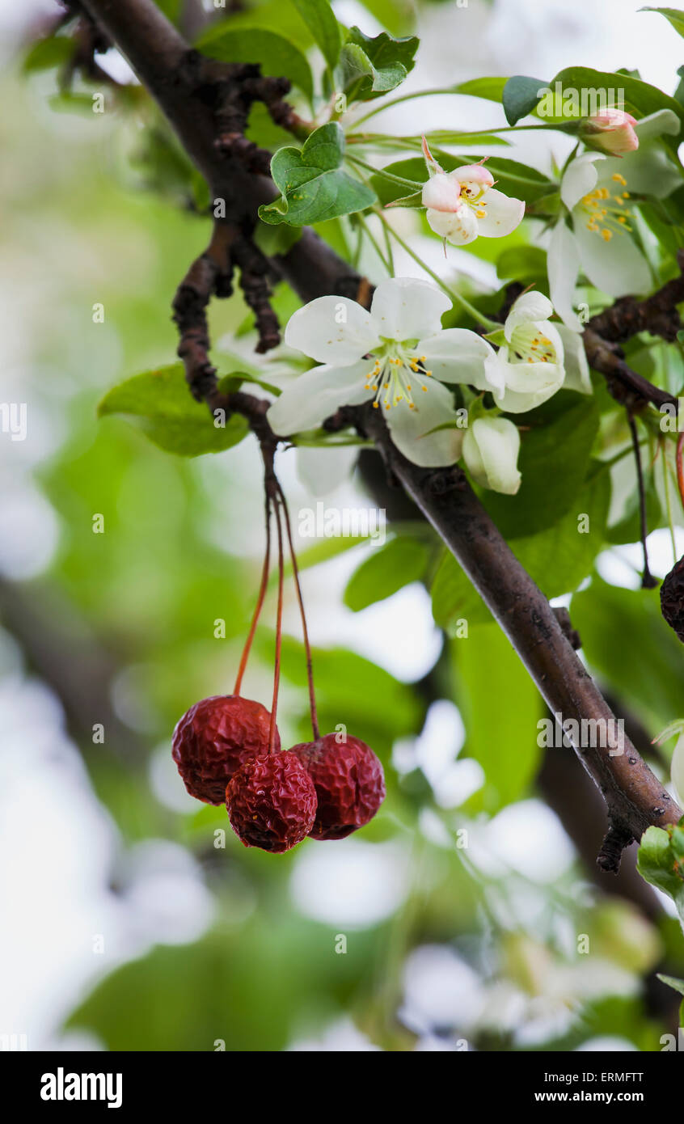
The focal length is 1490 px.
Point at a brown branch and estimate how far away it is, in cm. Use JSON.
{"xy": [528, 631], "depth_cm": 21.5}
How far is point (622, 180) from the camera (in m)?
0.23
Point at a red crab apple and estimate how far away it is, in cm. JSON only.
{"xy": [219, 742], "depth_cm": 22.2}
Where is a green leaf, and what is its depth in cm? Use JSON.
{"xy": [499, 720], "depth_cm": 30.7}
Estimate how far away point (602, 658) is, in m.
0.28
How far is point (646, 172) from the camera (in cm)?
23.7
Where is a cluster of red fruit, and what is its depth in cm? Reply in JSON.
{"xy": [276, 775], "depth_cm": 20.9}
